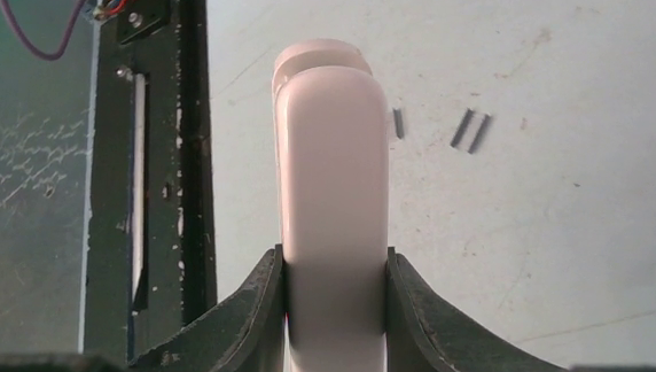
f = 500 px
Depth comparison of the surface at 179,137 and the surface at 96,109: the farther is the surface at 96,109.
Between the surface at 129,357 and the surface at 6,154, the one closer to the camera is the surface at 129,357.
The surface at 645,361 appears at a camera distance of 23 cm.
